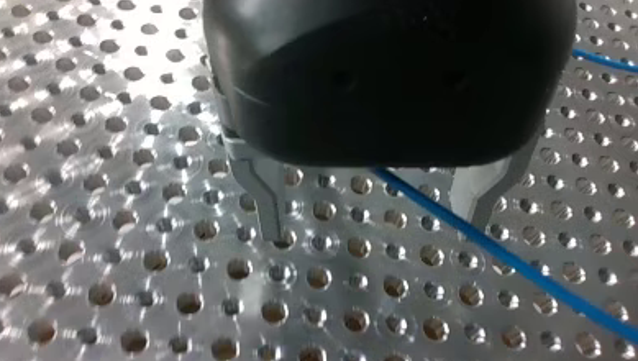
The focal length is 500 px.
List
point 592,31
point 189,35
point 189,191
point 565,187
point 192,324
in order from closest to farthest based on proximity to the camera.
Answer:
1. point 192,324
2. point 189,191
3. point 565,187
4. point 189,35
5. point 592,31

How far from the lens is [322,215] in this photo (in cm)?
19.6

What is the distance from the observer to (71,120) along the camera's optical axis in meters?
0.202

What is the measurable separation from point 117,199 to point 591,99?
0.224 meters

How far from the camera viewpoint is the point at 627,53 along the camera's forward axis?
0.268 meters

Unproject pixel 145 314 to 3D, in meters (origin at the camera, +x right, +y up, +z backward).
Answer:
(-0.057, -0.044, -0.165)

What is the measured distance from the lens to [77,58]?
22.1 cm

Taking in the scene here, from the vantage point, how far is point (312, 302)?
0.173 m

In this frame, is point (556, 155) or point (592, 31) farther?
point (592, 31)

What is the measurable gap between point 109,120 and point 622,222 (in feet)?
0.711

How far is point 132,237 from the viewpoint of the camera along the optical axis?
17.9 cm

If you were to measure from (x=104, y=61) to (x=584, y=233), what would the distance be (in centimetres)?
21.5

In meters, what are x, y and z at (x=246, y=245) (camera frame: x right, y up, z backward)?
(-0.026, -0.024, -0.182)

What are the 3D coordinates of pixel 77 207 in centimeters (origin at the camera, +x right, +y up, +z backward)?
(-8.7, -1.0, -18.3)

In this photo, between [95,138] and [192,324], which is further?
[95,138]

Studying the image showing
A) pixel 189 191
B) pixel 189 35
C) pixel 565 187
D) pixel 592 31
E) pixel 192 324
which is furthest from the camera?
pixel 592 31

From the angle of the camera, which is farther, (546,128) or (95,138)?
(546,128)

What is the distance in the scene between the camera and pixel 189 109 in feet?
0.702

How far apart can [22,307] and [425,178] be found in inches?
6.02

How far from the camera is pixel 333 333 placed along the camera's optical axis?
168 mm

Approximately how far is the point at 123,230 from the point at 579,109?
0.694 feet

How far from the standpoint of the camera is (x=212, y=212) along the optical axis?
0.615 feet

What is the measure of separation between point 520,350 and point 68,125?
0.190 metres
